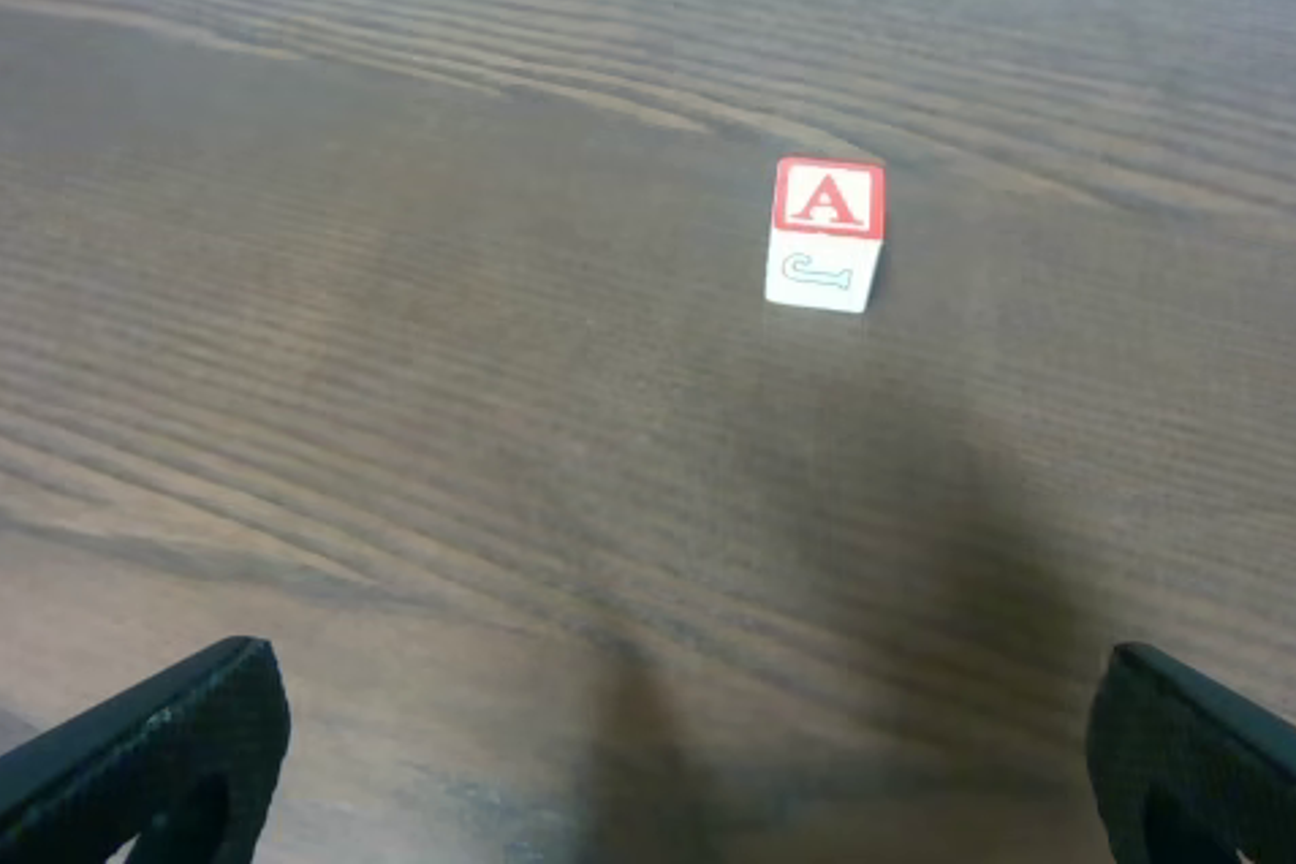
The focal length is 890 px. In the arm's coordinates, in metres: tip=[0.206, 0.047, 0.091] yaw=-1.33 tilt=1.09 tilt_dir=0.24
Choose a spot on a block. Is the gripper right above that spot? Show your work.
Block: at (827, 210)
Going straight down, the gripper lands at: (674, 845)
Offset right in the picture ~ 0.040 m
Offset up in the picture ~ 0.150 m
Picture right, in the arm's axes = (cos(yaw), sin(yaw)) = (cos(-1.33), sin(-1.33)) = (0.238, -0.971)
Picture up, in the arm's axes = (-sin(yaw), cos(yaw)) = (0.971, 0.238)
Move = offset right * picture right + offset up * picture up = 0.040 * (0.238, -0.971) + 0.150 * (0.971, 0.238) = (0.155, -0.003) m
Goal = tip + move = (0.206, 0.047) + (0.155, -0.003) = (0.361, 0.044) m
Length of the move = sqrt(0.155**2 + (-0.003)**2) = 0.155 m
Lined up (within 0.02 m)? 0.155 >= 0.02, so no
